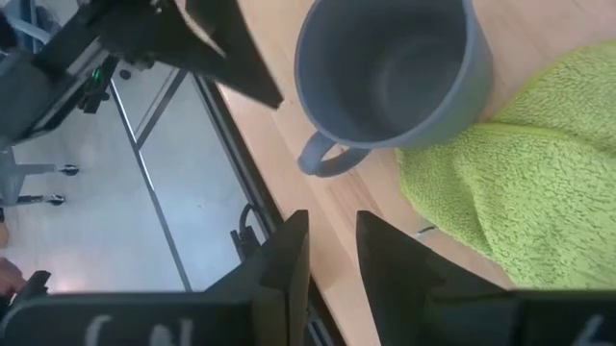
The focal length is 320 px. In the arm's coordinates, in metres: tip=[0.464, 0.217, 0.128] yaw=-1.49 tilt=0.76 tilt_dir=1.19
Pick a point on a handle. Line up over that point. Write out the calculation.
Handle: pixel (315, 148)
Going straight down, the gripper lands at: (444, 195)
Gap right in the image ≈ -0.053 m
Gap up in the image ≈ 0.029 m
Image right, in the arm's axes = (cos(yaw), sin(yaw)) = (cos(-1.49), sin(-1.49)) = (0.081, -0.997)
Image up, in the arm's axes = (-sin(yaw), cos(yaw)) = (0.997, 0.081)
Move = gap right · image right + gap up · image up = -0.053 · (0.081, -0.997) + 0.029 · (0.997, 0.081) = (0.025, 0.055) m
Target = tip + move = (0.464, 0.217) + (0.025, 0.055) = (0.489, 0.272) m
Distance to move = √(0.025² + 0.055²) = 0.060 m
Lined up before the move (within 0.02 m)? 0.060 ≥ 0.02, so no
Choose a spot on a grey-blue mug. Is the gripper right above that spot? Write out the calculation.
Grey-blue mug: pixel (395, 56)
Going straight down, the gripper lands at: (444, 195)
Gap right in the image ≈ -0.037 m
Gap up in the image ≈ 0.096 m
Image right, in the arm's axes = (cos(yaw), sin(yaw)) = (cos(-1.49), sin(-1.49)) = (0.081, -0.997)
Image up, in the arm's axes = (-sin(yaw), cos(yaw)) = (0.997, 0.081)
Move = gap right · image right + gap up · image up = -0.037 · (0.081, -0.997) + 0.096 · (0.997, 0.081) = (0.093, 0.045) m
Target = tip + move = (0.464, 0.217) + (0.093, 0.045) = (0.557, 0.262) m
Distance to move = √(0.093² + 0.045²) = 0.103 m
Lined up (within 0.02 m)? 0.103 ≥ 0.02, so no
